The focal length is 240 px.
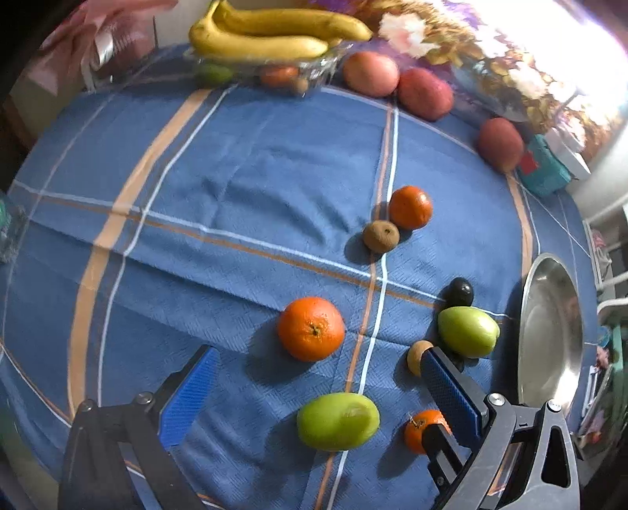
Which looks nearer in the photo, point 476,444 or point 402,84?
point 476,444

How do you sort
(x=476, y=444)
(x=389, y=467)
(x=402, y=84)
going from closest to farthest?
(x=476, y=444) < (x=389, y=467) < (x=402, y=84)

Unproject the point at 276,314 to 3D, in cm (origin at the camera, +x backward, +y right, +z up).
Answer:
(-15.8, -2.8, -2.6)

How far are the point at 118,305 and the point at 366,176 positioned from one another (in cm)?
23.3

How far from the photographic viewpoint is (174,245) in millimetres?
156

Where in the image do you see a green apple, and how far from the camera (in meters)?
[338, 421], 0.118 meters

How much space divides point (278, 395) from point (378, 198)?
0.173 metres

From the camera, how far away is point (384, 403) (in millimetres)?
152

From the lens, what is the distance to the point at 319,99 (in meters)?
0.221

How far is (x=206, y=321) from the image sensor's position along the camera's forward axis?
0.485 feet

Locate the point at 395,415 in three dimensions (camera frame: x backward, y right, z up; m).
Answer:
(-0.152, 0.058, -0.104)

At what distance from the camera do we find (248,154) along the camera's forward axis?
186 millimetres

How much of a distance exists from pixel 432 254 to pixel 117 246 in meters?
0.267

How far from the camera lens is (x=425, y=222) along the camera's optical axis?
6.84 inches

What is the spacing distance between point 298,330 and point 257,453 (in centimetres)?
9.7

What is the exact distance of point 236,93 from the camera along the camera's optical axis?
8.18 inches

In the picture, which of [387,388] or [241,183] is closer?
[387,388]

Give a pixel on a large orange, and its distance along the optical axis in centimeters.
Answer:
(311, 328), 13.1 centimeters

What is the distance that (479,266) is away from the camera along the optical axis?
19.8 centimetres

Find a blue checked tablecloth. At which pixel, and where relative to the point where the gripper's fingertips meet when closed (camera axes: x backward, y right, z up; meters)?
[236,169], offset (-0.050, -0.068, 0.124)
